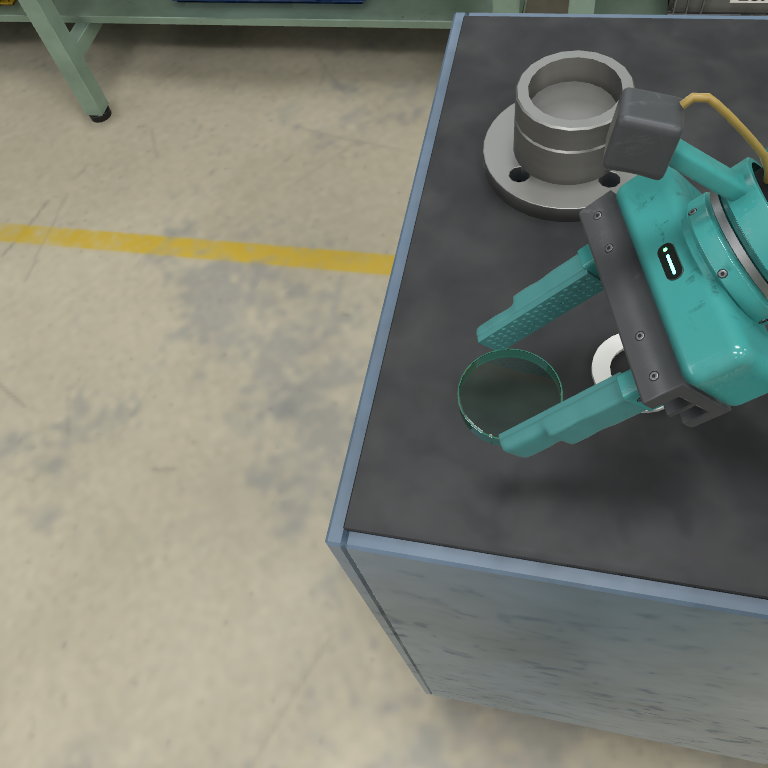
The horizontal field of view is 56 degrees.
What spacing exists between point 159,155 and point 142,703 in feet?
4.347

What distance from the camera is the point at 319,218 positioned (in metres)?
1.715

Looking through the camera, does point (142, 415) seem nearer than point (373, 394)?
No

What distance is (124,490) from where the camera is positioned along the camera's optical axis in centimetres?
143.2

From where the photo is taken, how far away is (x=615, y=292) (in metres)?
0.337

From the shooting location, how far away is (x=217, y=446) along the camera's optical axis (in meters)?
1.454

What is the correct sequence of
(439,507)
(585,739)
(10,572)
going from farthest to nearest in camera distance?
(10,572), (585,739), (439,507)

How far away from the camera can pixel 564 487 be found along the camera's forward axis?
42.8 cm

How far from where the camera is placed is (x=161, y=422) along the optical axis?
1.498 m

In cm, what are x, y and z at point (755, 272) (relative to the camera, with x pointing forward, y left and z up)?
(29.2, -14.9, 4.5)

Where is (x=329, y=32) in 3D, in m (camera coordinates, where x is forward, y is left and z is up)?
(2.050, 0.154, 0.991)

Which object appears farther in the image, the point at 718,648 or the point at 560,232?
the point at 560,232

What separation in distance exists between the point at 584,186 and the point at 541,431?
23.5 cm

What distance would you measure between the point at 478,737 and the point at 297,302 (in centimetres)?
93.2

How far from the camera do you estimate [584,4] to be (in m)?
1.423

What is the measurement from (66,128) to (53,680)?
1.445 meters

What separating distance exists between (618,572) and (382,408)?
0.171 m

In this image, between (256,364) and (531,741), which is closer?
(531,741)

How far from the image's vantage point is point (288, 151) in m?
1.838

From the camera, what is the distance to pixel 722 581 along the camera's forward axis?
0.392 meters

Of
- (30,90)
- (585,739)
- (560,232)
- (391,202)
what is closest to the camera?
(560,232)

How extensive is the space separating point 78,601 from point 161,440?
0.336 meters

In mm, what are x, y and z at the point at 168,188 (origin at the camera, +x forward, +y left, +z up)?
(1828, 542, 492)
